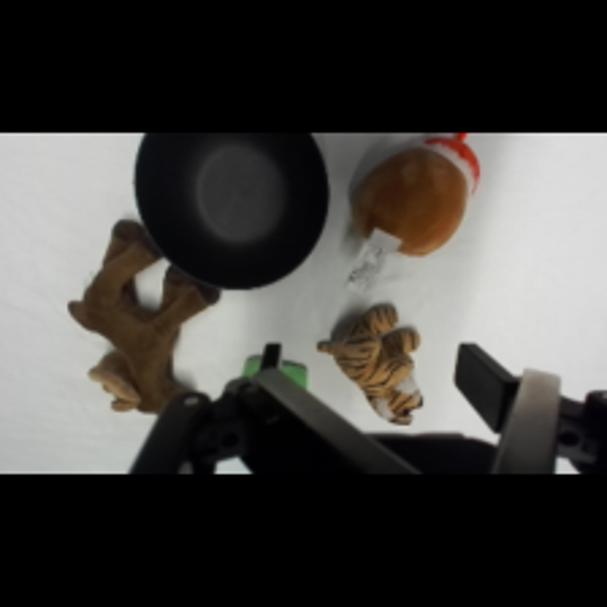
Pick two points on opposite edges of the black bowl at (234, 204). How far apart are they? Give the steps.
True span ≈ 17.1 cm
Opposite edges: (139, 211), (326, 211)
Span in pixels = 326 − 139 = 187 px
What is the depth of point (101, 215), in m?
0.356
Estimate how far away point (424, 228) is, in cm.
29.4
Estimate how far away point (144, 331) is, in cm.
35.4
